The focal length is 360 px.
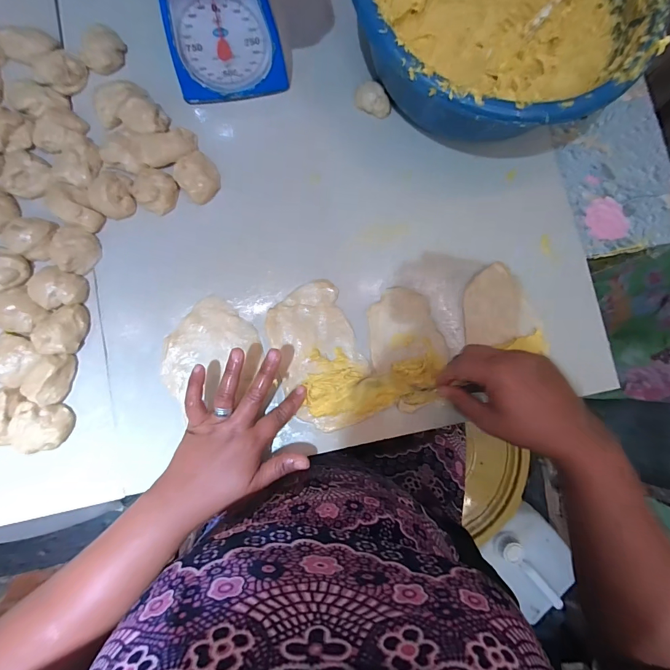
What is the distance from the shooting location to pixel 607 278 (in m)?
1.01

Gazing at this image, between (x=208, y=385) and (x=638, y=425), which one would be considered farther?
(x=638, y=425)

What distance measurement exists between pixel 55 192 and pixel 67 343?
0.16 m

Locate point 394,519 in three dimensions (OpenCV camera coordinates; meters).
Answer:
(0.054, 0.167, 0.325)

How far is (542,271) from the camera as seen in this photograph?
45.1cm

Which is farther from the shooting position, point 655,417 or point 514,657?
point 655,417

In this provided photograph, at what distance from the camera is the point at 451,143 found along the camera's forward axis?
1.472 feet

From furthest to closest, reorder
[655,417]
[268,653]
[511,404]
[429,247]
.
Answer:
1. [655,417]
2. [429,247]
3. [511,404]
4. [268,653]

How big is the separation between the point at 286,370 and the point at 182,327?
0.12 metres

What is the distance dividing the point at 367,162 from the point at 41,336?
1.371 ft

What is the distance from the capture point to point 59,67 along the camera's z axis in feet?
1.27

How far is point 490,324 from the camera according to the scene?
1.374 ft

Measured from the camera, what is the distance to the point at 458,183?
461 mm

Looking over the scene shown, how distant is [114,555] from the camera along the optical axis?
11.72 inches

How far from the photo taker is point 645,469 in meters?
1.03

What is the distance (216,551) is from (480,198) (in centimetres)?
46.9

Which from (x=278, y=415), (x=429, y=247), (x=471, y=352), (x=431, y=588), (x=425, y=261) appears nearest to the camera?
(x=431, y=588)

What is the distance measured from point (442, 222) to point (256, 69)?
28.4cm

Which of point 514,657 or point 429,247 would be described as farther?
point 429,247

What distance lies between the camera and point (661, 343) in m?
0.87

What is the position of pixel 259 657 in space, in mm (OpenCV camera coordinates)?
(-39, 164, 183)

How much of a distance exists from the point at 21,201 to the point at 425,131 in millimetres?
469

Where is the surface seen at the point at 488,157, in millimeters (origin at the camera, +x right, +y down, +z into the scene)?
(193, -224, 453)
